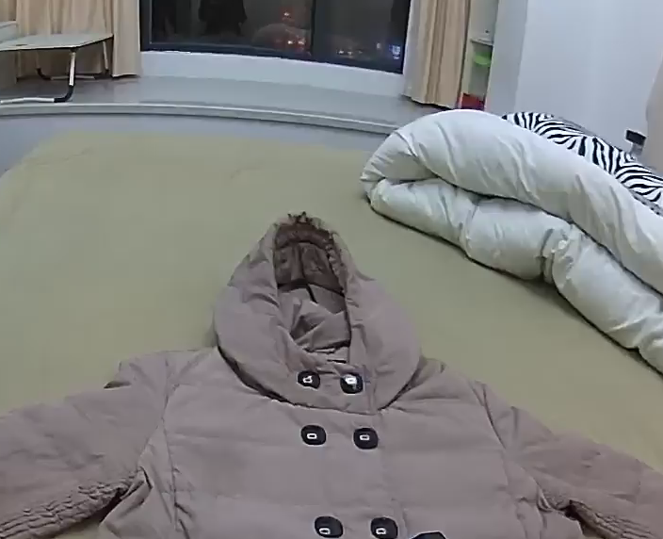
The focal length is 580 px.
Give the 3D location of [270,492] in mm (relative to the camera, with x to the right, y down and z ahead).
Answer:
(-53, 213, 536)

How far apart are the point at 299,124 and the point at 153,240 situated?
1699 millimetres

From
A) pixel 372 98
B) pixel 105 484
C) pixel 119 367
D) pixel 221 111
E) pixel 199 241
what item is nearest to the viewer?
pixel 105 484

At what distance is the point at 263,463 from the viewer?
0.568 metres

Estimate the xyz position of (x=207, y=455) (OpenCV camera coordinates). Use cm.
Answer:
(-12.1, 18.6, 55.9)

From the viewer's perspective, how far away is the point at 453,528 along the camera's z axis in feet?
1.772

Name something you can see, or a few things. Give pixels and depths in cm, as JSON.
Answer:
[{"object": "zebra pillow", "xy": [634, 181], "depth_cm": 116.6}, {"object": "olive bed", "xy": [79, 219], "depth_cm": 106.6}, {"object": "rolled white duvet", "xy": [579, 256], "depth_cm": 112.1}]

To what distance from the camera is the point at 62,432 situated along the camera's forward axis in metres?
0.534

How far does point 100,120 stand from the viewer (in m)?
2.295

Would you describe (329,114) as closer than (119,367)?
No

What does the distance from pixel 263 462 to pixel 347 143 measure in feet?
7.484

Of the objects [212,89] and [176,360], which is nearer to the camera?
[176,360]

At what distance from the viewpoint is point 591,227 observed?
43.89 inches

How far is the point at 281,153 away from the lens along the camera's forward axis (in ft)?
5.568

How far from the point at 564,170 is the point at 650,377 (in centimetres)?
43.2

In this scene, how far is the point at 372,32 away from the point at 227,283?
3.076m

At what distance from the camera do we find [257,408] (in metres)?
0.645

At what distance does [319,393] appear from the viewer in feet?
2.256
